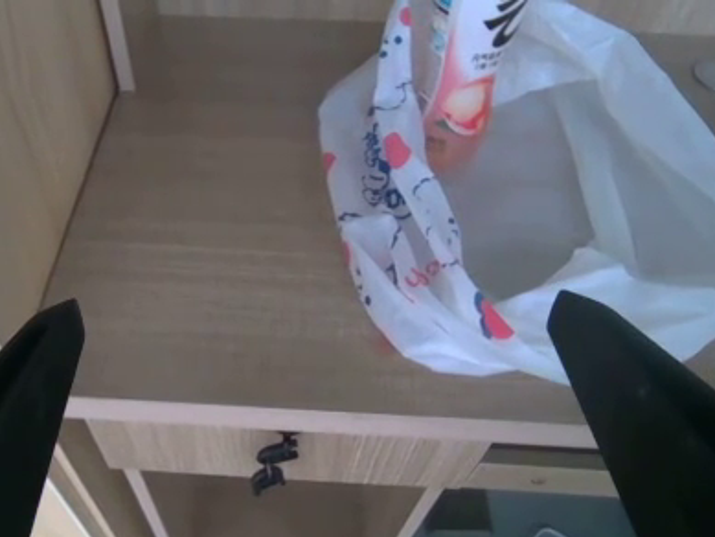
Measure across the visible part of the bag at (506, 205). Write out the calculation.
Physical span ≈ 26.3 cm
Edges: (363, 306), (676, 86)
Apparent span = √((676 - 363)² + (306 - 86)²) = 383 px
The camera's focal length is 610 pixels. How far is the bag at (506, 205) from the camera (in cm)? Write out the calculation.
Depth = focal length · physical span / apparent span = 610 · 26.3 / 383 = 41.9 cm
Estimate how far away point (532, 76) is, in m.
0.484
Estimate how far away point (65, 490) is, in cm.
49.8
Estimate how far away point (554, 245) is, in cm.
44.0
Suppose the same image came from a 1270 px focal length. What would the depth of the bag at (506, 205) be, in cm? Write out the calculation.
Depth = focal length · physical span / apparent span = 1270 · 26.3 / 383 = 87.2 cm
